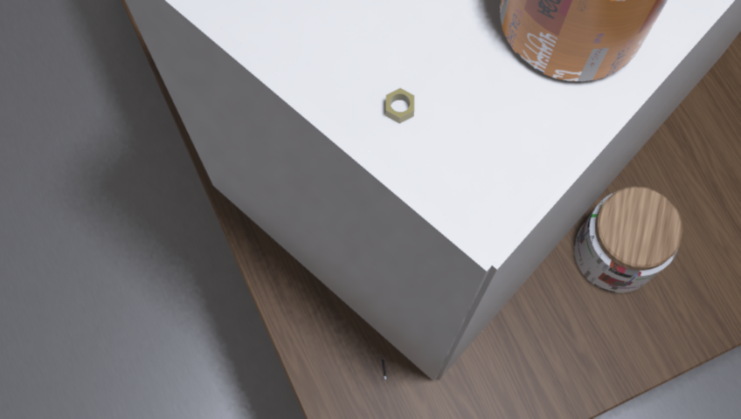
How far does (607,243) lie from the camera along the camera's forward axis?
85.7 centimetres

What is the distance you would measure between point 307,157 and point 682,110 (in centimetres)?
56.0

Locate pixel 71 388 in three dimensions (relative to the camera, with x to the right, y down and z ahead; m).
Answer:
(-0.486, 0.290, 1.518)

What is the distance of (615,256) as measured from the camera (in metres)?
0.854

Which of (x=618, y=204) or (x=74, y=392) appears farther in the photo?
(x=74, y=392)

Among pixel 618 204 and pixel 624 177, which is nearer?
pixel 618 204

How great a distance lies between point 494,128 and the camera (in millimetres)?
525

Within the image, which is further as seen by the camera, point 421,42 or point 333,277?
point 333,277

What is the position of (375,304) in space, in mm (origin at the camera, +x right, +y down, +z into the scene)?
(4, 83, 820)

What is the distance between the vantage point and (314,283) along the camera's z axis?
0.943 meters

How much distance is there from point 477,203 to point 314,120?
10.3 cm

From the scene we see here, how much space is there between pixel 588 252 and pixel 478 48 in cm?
40.8

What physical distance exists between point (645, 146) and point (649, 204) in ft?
0.458

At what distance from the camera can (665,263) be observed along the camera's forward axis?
86.9cm

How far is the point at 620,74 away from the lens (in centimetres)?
53.5

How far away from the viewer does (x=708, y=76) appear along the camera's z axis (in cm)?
101.5

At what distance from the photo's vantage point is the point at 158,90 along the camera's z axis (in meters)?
1.683
